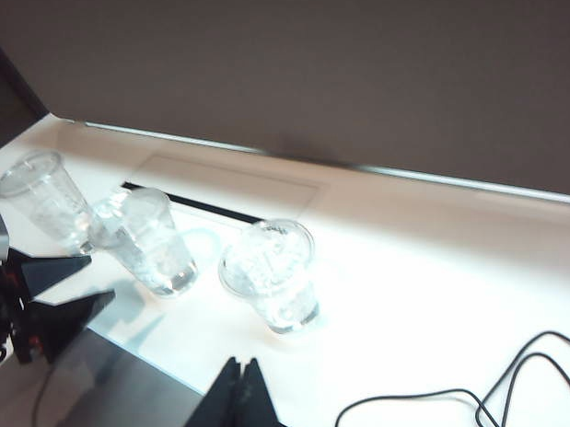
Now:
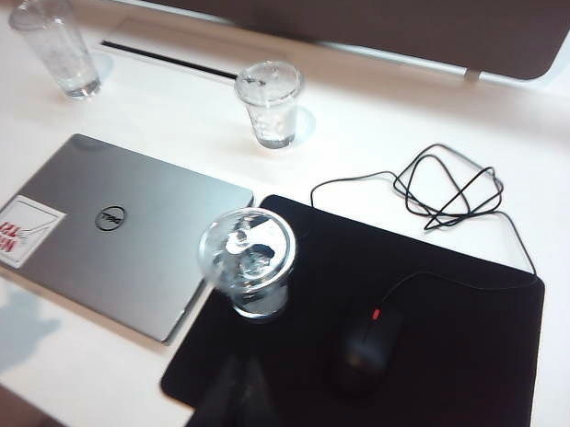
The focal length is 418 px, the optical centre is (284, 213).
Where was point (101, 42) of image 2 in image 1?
[122, 184]
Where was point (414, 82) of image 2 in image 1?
[500, 219]
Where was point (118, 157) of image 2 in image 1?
[90, 349]
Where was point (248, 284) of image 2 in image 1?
out of view
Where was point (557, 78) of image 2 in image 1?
out of view
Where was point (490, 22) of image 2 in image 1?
out of view
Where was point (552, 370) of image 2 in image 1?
out of view
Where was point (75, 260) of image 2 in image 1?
out of view
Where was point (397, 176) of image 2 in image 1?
[480, 400]
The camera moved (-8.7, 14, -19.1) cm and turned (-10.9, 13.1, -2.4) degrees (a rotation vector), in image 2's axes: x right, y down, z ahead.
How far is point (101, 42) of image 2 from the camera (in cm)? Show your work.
Match in image 1: (122, 184)
Lens distortion: small
Corrected for the turn = (122, 184) rotated by (10.9, -13.1, 2.4) degrees = (-7, 82)
Disparity in x = -7 - 101 = -108 px
Pixels from centre = -7 - 284 = -291 px
Depth = (focal length × move right - pixels from centre × move ahead) / disparity = (418 × (-8.7) - (-291) × (-19.1)) / (-108) = (-3636.6 - 5558.1) / (-108) = -9194.7 / (-108) = 85.1 cm
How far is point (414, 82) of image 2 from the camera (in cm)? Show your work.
Match in image 1: (500, 219)
Lens distortion: small
Corrected for the turn = (500, 219) rotated by (10.9, -13.1, 2.4) degrees = (393, 148)
Disparity in y = 148 - 82 = 66 px
Pixels from centre = 148 - 213 = -65 px
Depth = (focal length × move down - pixels from centre × move ahead) / disparity = (418 × 14 - (-65) × (-19.1)) / 66 = (5852 - 1241.5) / 66 = 4610.5 / 66 = 69.9 cm
